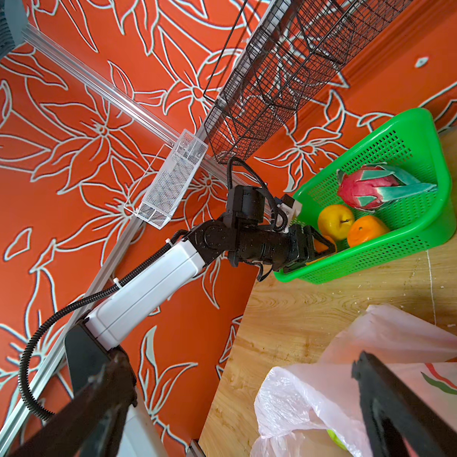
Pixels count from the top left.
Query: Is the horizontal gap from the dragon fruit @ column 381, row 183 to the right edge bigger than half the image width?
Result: no
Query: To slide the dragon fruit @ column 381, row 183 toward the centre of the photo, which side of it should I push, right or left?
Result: right
